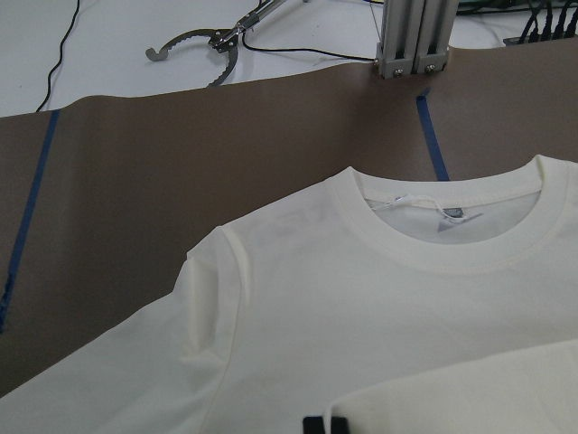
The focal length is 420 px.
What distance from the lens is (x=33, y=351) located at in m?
0.341

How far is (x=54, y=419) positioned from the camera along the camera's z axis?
31.2 centimetres

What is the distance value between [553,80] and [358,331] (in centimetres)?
32.2

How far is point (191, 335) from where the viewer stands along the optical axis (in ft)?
1.087

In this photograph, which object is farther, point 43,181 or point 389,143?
point 43,181

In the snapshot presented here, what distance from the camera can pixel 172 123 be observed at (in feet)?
1.466

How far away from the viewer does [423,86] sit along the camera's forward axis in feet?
1.412

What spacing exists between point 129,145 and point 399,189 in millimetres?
279

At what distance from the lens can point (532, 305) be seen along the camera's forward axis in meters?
0.313

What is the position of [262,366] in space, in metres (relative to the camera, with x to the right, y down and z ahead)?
(-0.021, 0.113, 0.313)

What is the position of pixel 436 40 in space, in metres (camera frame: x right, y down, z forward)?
(0.140, -0.168, 0.400)

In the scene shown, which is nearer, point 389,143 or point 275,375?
point 275,375

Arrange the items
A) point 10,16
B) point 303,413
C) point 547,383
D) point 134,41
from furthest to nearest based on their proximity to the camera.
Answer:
point 10,16
point 134,41
point 303,413
point 547,383

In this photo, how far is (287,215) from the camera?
37.5 cm

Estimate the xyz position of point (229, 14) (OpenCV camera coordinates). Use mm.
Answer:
(-101, -335, 696)

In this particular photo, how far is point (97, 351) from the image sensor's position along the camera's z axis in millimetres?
334

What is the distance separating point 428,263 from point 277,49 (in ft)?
1.459

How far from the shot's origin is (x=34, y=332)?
34.9cm

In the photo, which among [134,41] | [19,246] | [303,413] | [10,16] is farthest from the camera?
[10,16]

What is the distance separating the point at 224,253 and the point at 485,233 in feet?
0.722

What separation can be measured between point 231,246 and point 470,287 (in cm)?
19.8

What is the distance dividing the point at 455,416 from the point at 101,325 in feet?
0.912

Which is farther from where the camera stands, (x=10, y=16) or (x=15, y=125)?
(x=10, y=16)
